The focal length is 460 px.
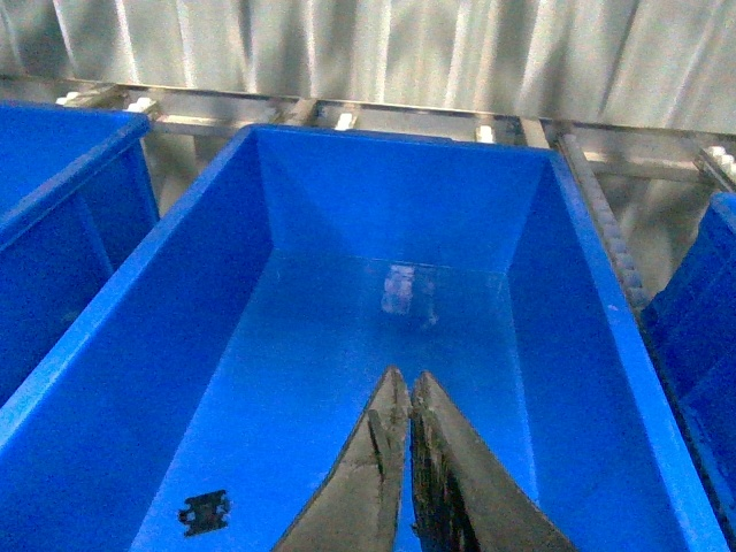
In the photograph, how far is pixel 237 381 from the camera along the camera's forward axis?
46.4 centimetres

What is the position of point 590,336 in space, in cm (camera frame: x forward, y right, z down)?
(33.4, 16.3, 3.9)

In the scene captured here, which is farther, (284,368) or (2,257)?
(284,368)

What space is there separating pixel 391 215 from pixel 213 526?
408 mm

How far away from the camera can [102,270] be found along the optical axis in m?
0.458

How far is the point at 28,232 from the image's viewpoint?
365mm

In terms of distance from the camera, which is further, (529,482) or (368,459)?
(529,482)

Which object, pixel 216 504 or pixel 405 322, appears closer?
pixel 216 504

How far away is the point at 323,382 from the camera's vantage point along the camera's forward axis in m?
0.471

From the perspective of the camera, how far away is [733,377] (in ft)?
1.241

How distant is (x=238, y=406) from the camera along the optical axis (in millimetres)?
439

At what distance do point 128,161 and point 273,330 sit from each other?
9.65 inches

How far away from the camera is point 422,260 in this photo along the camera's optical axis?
63.3 centimetres

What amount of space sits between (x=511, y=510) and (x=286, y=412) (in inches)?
15.68

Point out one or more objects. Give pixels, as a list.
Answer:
- blue bin (174,299)

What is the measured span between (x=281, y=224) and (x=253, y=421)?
0.950 ft

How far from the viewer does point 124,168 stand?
0.495 meters

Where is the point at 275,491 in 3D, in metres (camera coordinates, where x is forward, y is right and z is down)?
(0.372, -0.075, 0.170)
